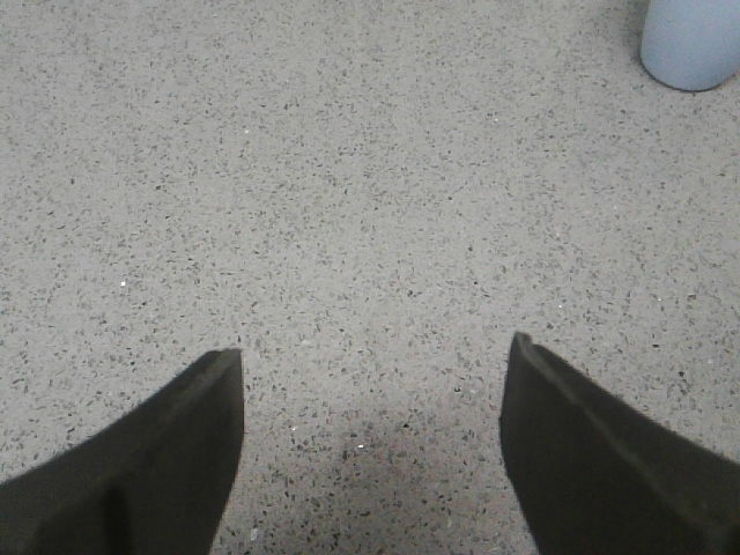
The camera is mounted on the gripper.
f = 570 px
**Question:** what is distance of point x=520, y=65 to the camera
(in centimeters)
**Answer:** Around 36.0 centimeters

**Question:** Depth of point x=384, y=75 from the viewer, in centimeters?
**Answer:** Around 35.6 centimeters

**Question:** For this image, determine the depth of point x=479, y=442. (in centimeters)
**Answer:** Around 24.8 centimeters

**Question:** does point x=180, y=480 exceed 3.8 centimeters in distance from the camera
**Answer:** Yes

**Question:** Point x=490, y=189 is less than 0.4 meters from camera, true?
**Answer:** Yes

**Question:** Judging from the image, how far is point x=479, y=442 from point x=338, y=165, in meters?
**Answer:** Around 0.165 meters

